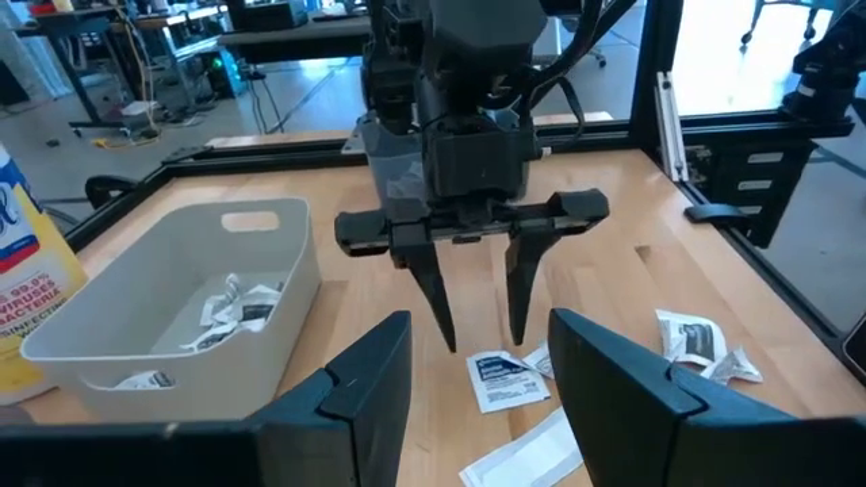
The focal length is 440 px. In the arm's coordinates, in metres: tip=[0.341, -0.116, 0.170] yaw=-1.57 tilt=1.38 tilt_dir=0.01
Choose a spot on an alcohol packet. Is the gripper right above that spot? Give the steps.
Alcohol packet: at (508, 379)
Where the gripper would land: below the picture
Offset right in the picture ≈ 0.032 m
Offset up in the picture ≈ 0.135 m
Picture right, in the arm's axes = (cos(yaw), sin(yaw)) = (cos(-1.57), sin(-1.57)) = (0.001, -1.000)
Picture up, in the arm's axes = (-sin(yaw), cos(yaw)) = (1.000, 0.001)
Move = offset right · picture right + offset up · picture up = 0.032 · (0.001, -1.000) + 0.135 · (1.000, 0.001) = (0.135, -0.032) m
Goal = tip + move = (0.341, -0.116) + (0.135, -0.032) = (0.476, -0.148) m
Distance to move = √(0.135² + (-0.032)²) = 0.139 m
Lined up (within 0.02 m)? 0.139 ≥ 0.02, so no
